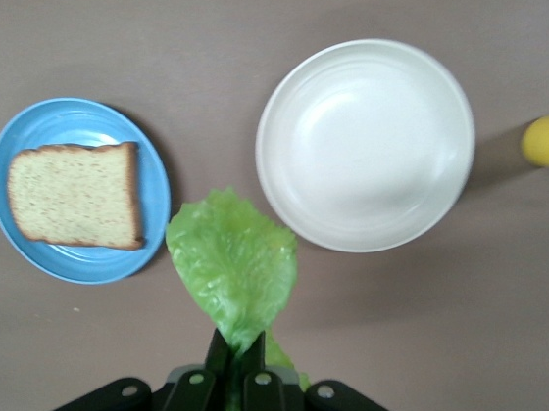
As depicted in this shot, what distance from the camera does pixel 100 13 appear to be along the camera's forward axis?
37.9 centimetres

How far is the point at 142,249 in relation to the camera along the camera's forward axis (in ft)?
1.311

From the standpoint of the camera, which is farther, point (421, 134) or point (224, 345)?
point (421, 134)

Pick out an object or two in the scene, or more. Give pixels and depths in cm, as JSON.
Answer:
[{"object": "crinkled green lettuce leaf", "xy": [234, 261], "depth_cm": 15.2}, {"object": "blue plate", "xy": [78, 120], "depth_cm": 38.5}]

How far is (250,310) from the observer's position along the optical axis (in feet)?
0.466

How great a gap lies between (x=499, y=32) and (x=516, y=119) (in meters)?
0.082

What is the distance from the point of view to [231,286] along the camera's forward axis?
14.4cm

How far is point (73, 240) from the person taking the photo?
1.319ft

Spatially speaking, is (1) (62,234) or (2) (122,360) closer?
(1) (62,234)

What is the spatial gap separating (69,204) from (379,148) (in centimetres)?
32.6

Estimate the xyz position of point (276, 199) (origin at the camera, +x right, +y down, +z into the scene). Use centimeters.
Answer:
(0.2, -0.6, 38.1)

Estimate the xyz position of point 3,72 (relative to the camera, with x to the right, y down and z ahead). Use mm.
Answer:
(-290, -142, 399)

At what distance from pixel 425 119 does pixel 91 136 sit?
13.24 inches

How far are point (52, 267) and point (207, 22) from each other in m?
0.311

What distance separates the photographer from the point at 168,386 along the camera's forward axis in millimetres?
119

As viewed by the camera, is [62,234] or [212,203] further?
[62,234]

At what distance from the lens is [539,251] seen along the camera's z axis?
1.283 feet

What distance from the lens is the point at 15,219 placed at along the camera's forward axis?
1.330 feet
